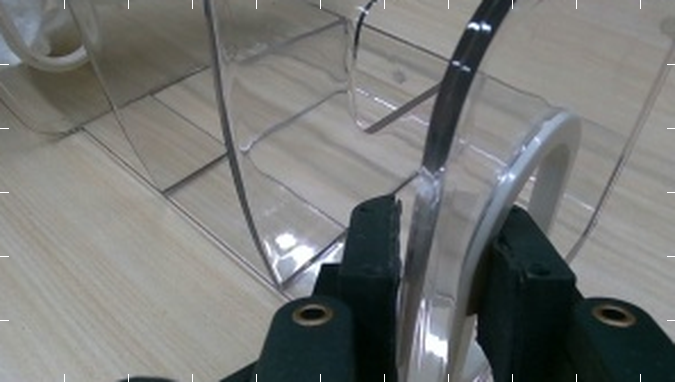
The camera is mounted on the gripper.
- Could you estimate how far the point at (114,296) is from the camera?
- Seen from the camera, the point at (114,296) lies at a depth of 8.0 inches.
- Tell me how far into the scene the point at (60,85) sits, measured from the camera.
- The point at (60,85) lies at roughly 12.3 inches from the camera.
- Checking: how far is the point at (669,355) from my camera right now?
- The z-distance from the camera to the point at (669,355) is 2.2 inches.
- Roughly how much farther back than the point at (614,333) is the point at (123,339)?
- The camera's distance to the point at (123,339) is greater than its distance to the point at (614,333) by 5.0 inches.
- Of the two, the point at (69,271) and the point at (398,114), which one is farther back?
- Looking at the point at (69,271) and the point at (398,114), the one further back is the point at (398,114).
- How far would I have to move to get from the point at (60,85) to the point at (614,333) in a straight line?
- A straight line from the point at (60,85) to the point at (614,333) would be 13.0 inches long.
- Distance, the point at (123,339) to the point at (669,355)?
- Going straight from the point at (123,339) to the point at (669,355) covers 7.2 inches.
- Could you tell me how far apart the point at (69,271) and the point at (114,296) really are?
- From the point at (69,271) to the point at (114,296) it is 1.0 inches.
